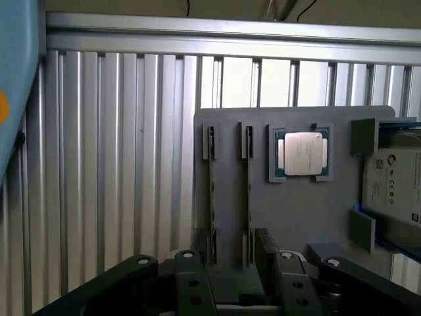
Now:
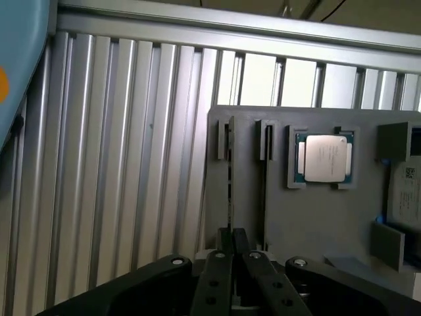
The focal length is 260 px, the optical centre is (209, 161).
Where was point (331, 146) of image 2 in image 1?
[308, 142]
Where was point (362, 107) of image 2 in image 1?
[336, 101]
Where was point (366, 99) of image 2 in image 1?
[339, 91]
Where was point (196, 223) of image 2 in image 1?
[188, 218]
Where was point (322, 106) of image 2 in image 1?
[298, 102]
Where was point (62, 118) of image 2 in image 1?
[60, 129]
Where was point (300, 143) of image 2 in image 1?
[280, 141]
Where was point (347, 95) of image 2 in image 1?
[321, 88]
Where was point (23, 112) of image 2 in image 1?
[23, 128]
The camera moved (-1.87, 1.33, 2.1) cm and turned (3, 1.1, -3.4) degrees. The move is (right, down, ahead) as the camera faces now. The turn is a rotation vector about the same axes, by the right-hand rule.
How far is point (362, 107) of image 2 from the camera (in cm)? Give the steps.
Same point in image 1: (336, 101)
Lens distortion: small
With the camera's turn undone = (336, 101) rotated by (-3, -1.1, 3.4) degrees = (332, 123)
Parallax in x = 332 - 362 = -30 px
Pixels from centre = 332 - 209 = 123 px
Depth = (focal length × move right - pixels from centre × move ahead) / parallax = (260 × (-1.87) - 123 × 2.1) / (-30) = (-486.2 - 258.3) / (-30) = -744.5 / (-30) = 24.8 cm
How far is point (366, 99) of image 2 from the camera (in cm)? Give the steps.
Same point in image 1: (339, 91)
Lens distortion: small
With the camera's turn undone = (339, 91) rotated by (-3, -1.1, 3.4) degrees = (335, 113)
Parallax in x = 335 - 366 = -31 px
Pixels from centre = 335 - 209 = 126 px
Depth = (focal length × move right - pixels from centre × move ahead) / parallax = (260 × (-1.87) - 126 × 2.1) / (-31) = (-486.2 - 264.6) / (-31) = -750.8 / (-31) = 24.2 cm
